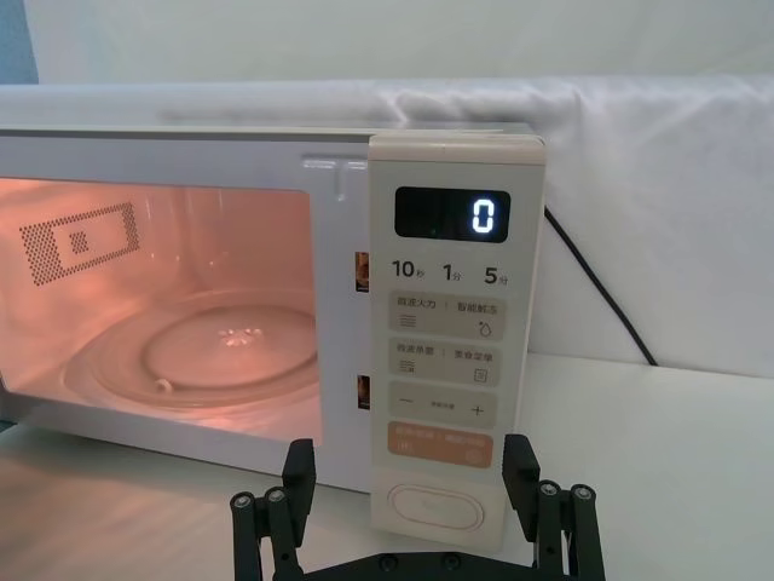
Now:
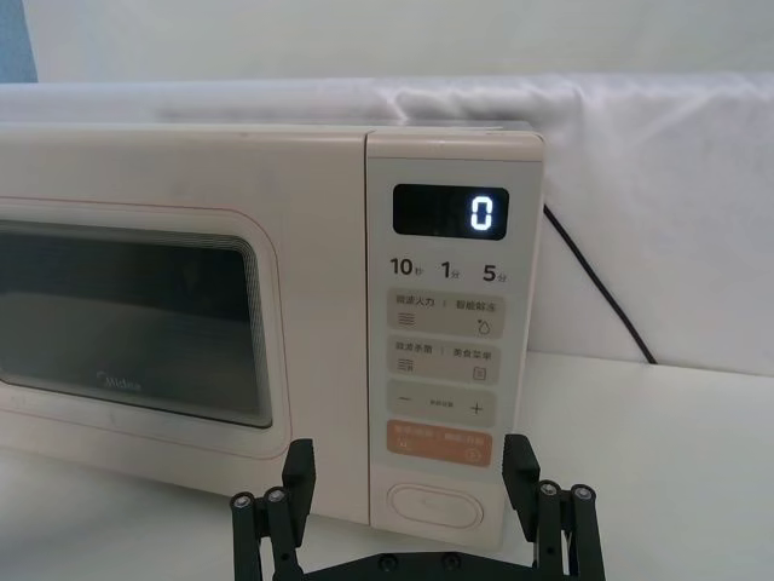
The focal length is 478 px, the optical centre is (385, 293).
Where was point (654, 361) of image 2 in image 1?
[655, 363]
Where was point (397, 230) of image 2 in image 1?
[399, 233]
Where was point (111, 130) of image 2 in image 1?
[115, 132]
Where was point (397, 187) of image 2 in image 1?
[399, 189]
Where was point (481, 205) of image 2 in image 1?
[483, 208]
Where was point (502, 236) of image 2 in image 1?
[503, 239]
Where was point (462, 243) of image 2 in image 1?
[464, 246]
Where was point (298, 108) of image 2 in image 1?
[299, 110]
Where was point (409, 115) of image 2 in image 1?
[409, 117]
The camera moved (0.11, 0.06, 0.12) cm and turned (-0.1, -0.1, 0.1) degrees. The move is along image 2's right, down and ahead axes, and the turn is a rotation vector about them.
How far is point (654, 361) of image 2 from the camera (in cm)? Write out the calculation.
In image 1: (655, 363)
Lens distortion: small
With the camera's turn undone = (655, 363) rotated by (0.1, 0.1, -0.1) degrees = (656, 362)
Parallax in x = 656 − 654 = 2 px, too small to triangulate
Depth by eye ≈ 52.5 cm
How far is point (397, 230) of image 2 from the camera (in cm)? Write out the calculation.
In image 1: (399, 233)
Lens distortion: small
With the camera's turn undone = (399, 233) rotated by (0.1, 0.1, -0.1) degrees = (400, 232)
Parallax in x = 400 − 397 = 3 px, too small to triangulate
Depth by eye ≈ 22.8 cm
